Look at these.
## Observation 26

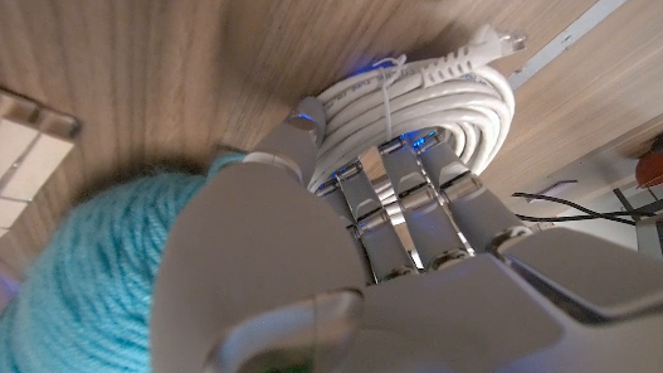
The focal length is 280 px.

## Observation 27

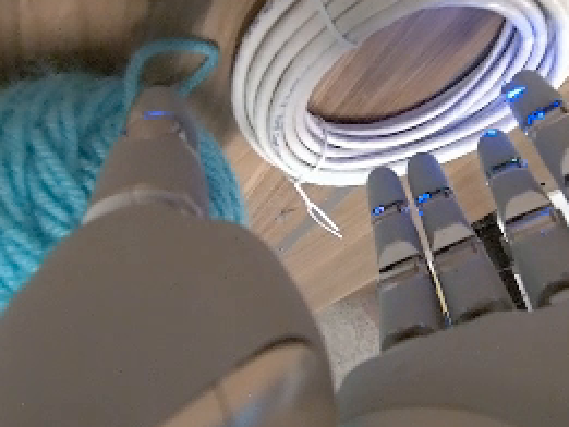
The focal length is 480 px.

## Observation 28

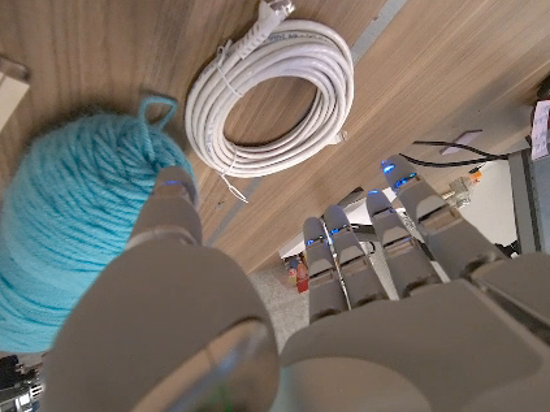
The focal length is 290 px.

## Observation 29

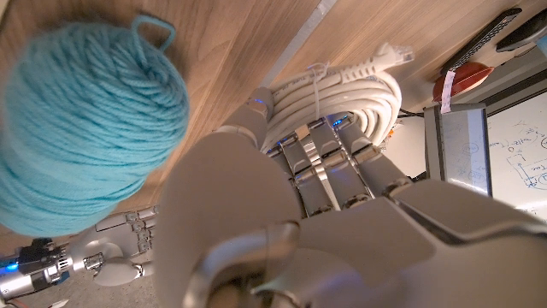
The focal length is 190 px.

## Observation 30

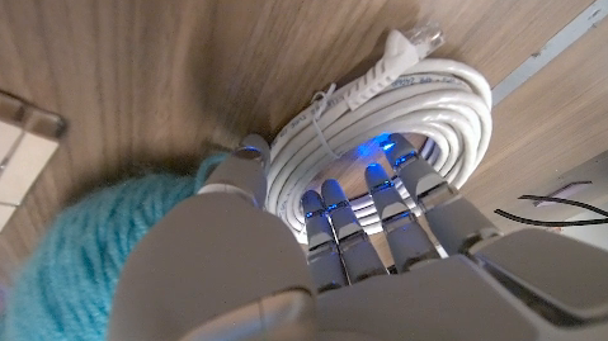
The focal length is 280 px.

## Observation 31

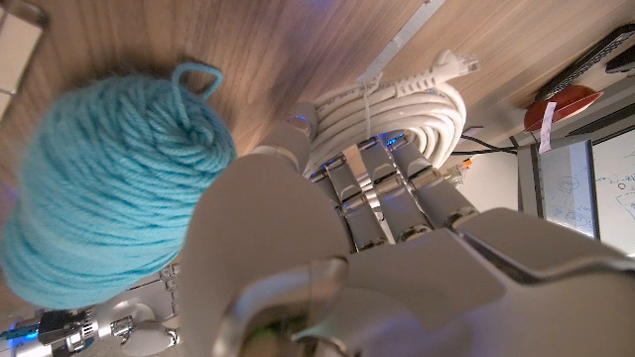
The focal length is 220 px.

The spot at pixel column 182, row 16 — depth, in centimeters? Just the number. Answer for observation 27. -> 16.2
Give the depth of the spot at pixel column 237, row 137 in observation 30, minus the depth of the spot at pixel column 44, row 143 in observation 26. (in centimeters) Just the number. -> 4.3
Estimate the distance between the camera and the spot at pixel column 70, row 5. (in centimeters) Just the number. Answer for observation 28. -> 15.7
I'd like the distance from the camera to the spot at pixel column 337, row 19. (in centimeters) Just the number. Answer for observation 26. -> 11.5
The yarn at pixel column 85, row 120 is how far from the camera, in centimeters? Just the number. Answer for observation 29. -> 11.6
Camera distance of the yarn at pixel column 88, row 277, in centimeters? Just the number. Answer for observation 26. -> 10.4
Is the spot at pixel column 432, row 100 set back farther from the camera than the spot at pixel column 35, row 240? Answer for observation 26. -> No
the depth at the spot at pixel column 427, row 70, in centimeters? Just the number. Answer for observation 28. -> 31.7
